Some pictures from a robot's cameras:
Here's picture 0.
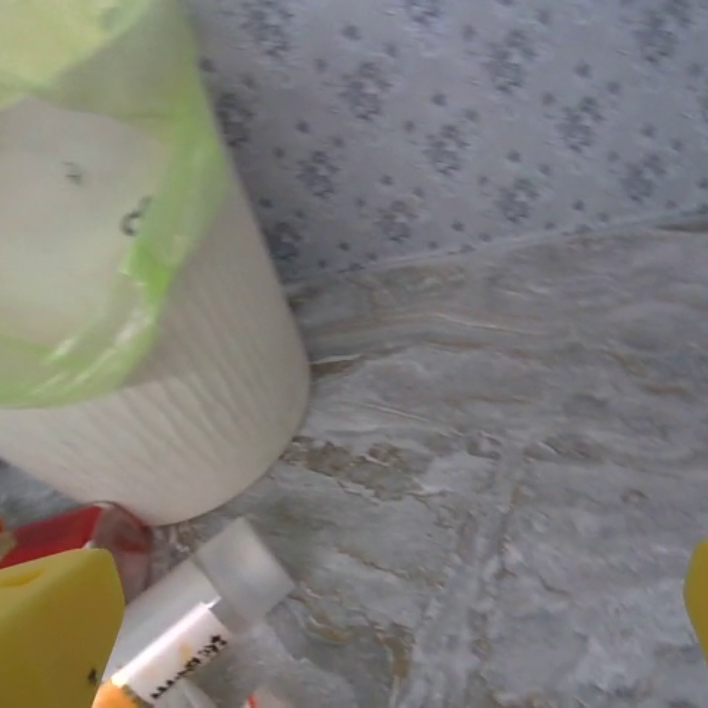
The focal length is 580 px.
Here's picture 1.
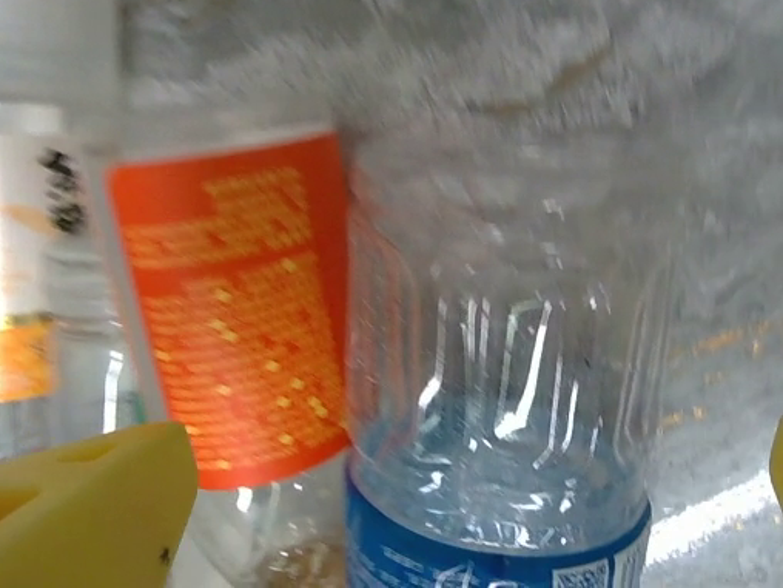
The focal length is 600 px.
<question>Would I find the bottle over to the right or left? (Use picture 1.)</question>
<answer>right</answer>
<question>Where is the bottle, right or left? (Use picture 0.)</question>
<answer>left</answer>
